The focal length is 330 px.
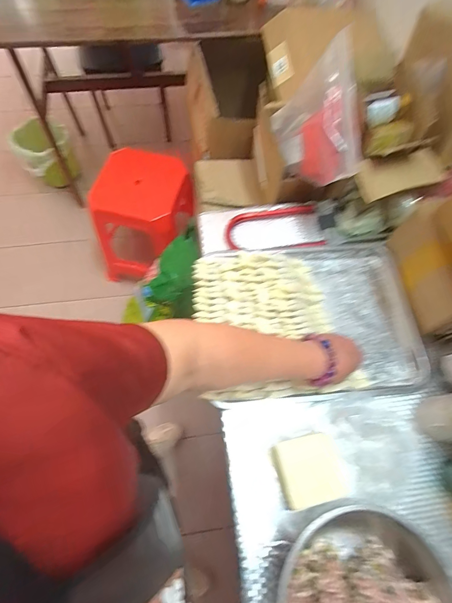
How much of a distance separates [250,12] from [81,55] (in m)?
0.751

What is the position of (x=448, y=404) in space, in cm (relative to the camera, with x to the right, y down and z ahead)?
(34.3, 15.9, 50.3)

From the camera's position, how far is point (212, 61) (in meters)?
1.097

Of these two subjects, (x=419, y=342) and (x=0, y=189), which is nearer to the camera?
(x=419, y=342)

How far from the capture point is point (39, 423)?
0.587 ft

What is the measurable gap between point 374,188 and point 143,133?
1805 mm

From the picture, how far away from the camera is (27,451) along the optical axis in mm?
172

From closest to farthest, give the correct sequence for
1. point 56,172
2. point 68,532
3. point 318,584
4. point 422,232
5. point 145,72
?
point 68,532 → point 318,584 → point 422,232 → point 145,72 → point 56,172

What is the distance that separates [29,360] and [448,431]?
57.5 cm

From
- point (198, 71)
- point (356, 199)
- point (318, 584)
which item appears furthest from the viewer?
point (198, 71)

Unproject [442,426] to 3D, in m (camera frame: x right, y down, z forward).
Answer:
(0.336, 0.193, 0.504)

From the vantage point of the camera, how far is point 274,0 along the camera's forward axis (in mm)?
1114

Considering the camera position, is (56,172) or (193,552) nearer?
(193,552)

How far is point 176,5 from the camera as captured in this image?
1.054 meters

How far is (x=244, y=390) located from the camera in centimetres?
53.8

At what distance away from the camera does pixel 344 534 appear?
0.494 meters

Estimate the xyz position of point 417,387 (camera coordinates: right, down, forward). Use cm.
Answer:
(34.1, 15.2, 57.8)

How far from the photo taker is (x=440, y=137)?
650mm

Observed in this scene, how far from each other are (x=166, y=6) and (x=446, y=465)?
1.465m

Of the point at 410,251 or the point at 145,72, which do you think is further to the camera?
the point at 145,72

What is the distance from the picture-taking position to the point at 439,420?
1.675 ft

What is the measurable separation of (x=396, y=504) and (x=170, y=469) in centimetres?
86.2

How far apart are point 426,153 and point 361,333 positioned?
15.43 inches
